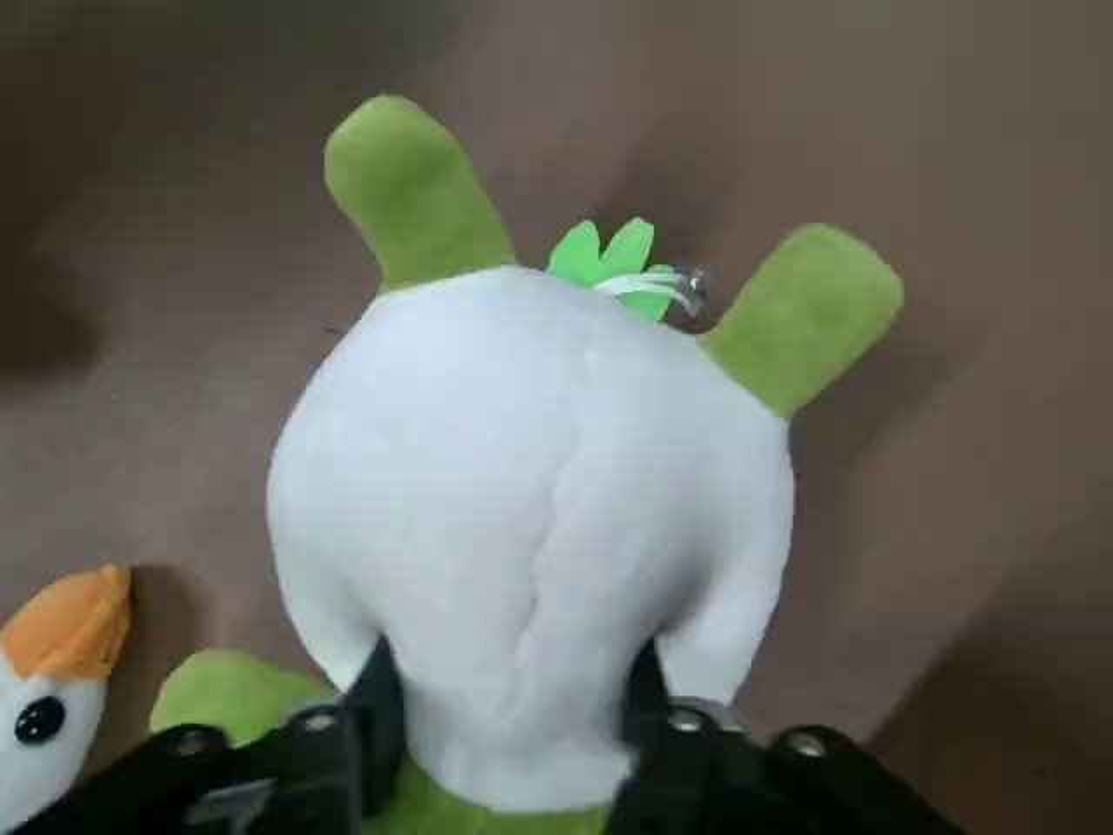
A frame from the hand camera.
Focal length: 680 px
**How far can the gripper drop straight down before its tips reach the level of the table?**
6.1 centimeters

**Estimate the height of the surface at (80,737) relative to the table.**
2.5 centimeters

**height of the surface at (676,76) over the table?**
0.0 centimeters

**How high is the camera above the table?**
22.0 centimeters

